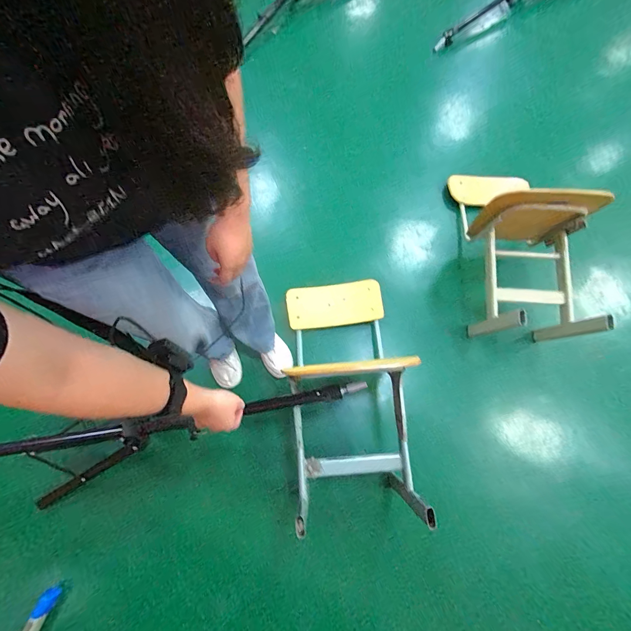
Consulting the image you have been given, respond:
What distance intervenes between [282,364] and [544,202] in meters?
1.149

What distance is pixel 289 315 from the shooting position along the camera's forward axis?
1.267 meters

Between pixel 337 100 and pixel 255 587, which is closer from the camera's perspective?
pixel 255 587

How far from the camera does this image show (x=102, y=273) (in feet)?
1.689

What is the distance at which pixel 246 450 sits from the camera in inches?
50.27

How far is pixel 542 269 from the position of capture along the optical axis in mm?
1245

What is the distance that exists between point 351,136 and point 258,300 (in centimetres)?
102.5

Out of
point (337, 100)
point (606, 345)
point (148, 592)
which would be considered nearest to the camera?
point (148, 592)

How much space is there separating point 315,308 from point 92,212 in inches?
40.84

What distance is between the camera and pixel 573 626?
94.3 cm

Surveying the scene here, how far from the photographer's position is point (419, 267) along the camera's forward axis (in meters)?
1.453

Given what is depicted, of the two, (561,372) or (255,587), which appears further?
(561,372)

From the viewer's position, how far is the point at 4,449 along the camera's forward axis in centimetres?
93.4

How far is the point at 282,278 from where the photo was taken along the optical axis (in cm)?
126.9

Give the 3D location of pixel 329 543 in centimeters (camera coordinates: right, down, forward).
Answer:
(5.1, 85.5, 118.3)

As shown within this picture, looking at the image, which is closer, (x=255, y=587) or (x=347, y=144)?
(x=255, y=587)

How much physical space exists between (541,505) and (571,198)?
3.457ft

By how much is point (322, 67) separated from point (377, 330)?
4.063ft

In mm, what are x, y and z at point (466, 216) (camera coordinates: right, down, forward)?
(679, -445, 1424)

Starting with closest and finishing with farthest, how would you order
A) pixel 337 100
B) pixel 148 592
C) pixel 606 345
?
pixel 148 592 < pixel 606 345 < pixel 337 100

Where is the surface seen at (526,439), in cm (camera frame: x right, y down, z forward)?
(77.1, 45.5, 115.4)

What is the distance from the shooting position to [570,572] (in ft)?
3.261

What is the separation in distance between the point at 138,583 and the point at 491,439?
1353 millimetres
